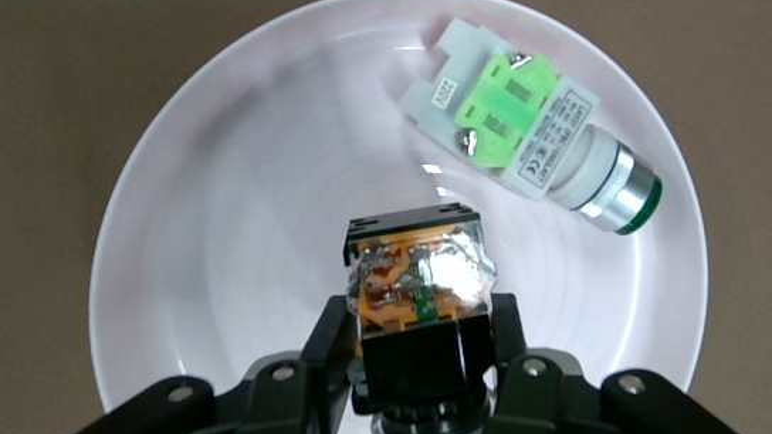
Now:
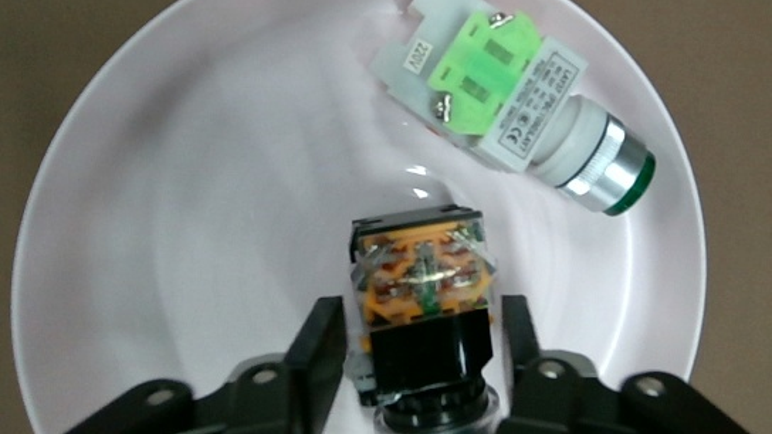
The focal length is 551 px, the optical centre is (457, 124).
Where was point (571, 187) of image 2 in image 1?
[584, 211]
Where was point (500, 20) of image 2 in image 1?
[519, 61]
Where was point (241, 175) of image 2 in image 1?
[283, 200]
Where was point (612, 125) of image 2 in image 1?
[622, 154]
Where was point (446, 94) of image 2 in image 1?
[471, 130]
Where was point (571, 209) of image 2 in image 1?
[583, 226]
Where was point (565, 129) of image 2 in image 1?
[579, 159]
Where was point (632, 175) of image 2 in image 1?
[641, 199]
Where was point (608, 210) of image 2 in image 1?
[618, 230]
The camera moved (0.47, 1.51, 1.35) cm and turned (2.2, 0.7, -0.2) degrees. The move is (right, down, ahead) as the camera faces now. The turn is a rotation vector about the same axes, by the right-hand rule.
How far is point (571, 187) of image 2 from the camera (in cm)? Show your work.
Match in image 1: (584, 211)
Lens distortion: small
Corrected for the turn = (584, 211) rotated by (-2.2, -0.7, 0.2) degrees = (577, 233)
Disparity in y = 233 - 187 = 46 px
Pixels from centre = 233 - 124 = 109 px
Depth = (focal length * move down - pixels from centre * move ahead) / disparity = (551 * 1.51 - 109 * 1.35) / 46 = (832.01 - 147.15) / 46 = 684.86 / 46 = 14.9 cm
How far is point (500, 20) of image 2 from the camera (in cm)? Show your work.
Match in image 1: (519, 61)
Lens distortion: small
Corrected for the turn = (519, 61) rotated by (-2.2, -0.7, 0.2) degrees = (512, 83)
Disparity in y = 83 - 20 = 63 px
Pixels from centre = 83 - 124 = -41 px
Depth = (focal length * move down - pixels from centre * move ahead) / disparity = (551 * 1.51 - (-41) * 1.35) / 63 = (832.01 - (-55.35)) / 63 = 887.36 / 63 = 14.1 cm
